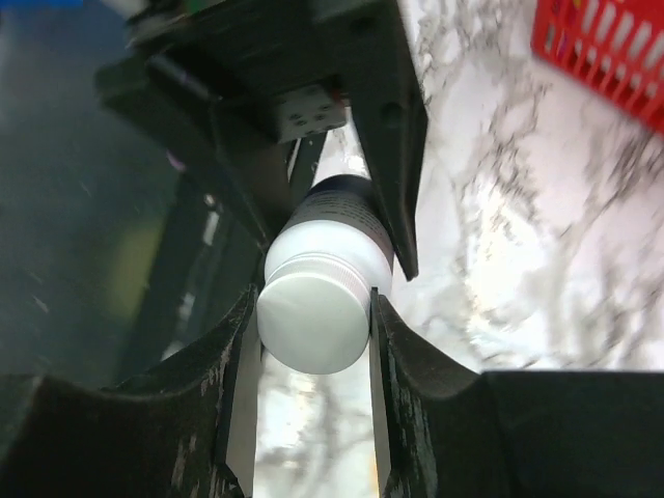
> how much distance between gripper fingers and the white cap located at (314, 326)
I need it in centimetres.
1.7 centimetres.
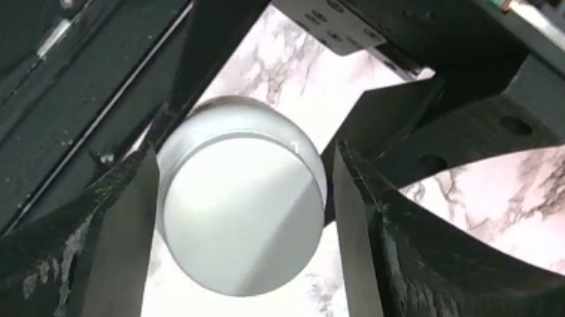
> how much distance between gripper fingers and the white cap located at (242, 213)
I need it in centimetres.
1.4 centimetres.
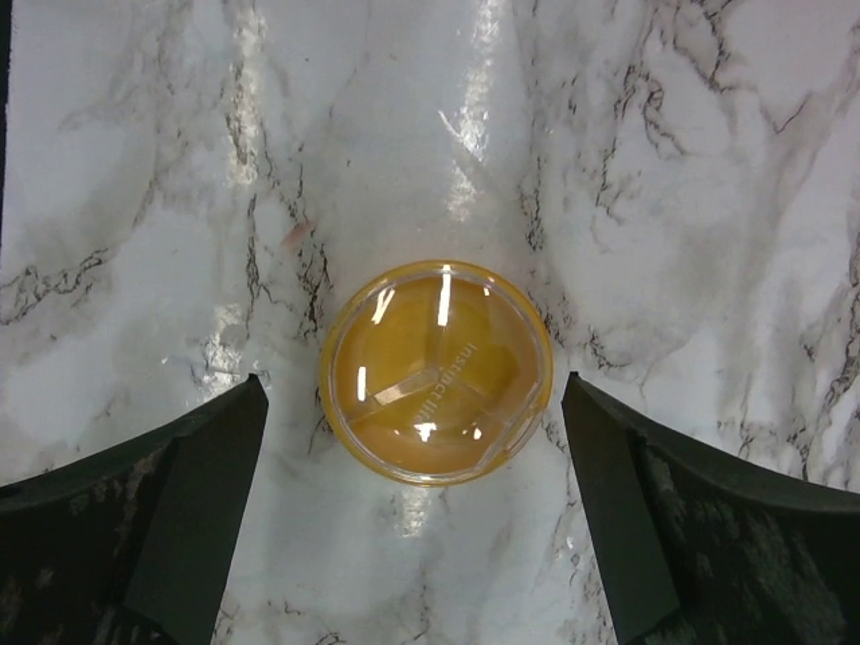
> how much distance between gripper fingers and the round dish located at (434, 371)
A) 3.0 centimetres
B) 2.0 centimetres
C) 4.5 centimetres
A
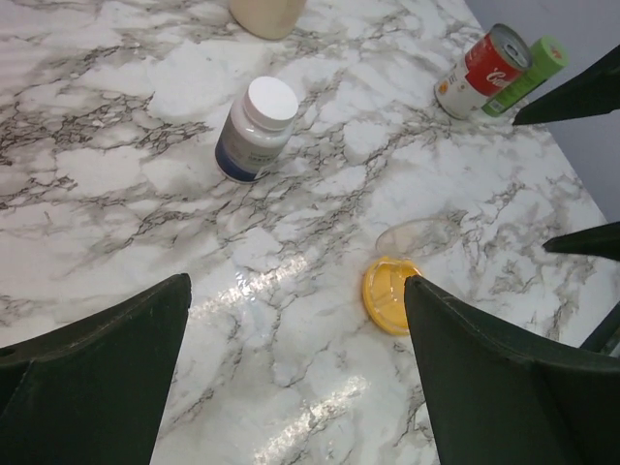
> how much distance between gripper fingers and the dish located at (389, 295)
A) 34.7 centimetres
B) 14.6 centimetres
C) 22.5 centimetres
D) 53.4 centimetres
C
